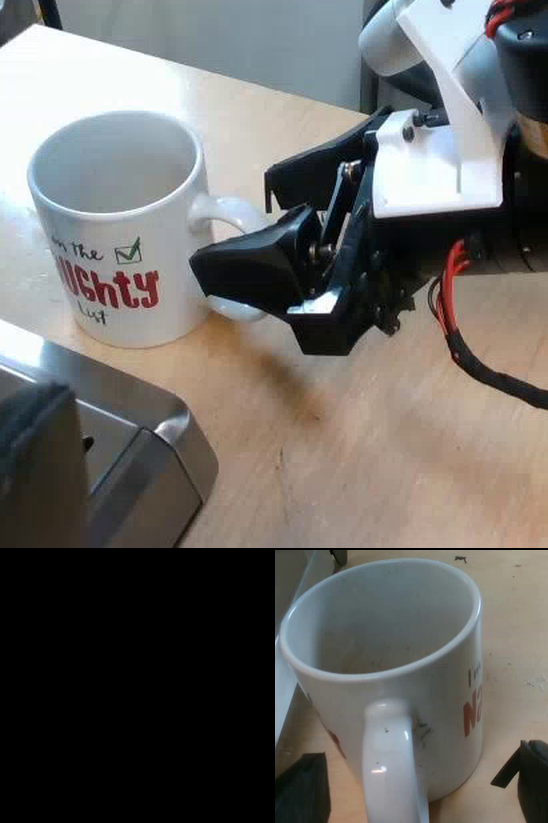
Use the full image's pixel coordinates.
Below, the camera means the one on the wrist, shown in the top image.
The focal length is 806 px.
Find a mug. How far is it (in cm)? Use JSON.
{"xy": [121, 229], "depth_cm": 35.2}
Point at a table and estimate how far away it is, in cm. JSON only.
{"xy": [307, 109], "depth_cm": 56.2}
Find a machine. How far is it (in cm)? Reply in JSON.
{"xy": [141, 448], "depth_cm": 30.8}
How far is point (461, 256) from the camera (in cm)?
29.9
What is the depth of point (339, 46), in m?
1.28
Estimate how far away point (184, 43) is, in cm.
140.7
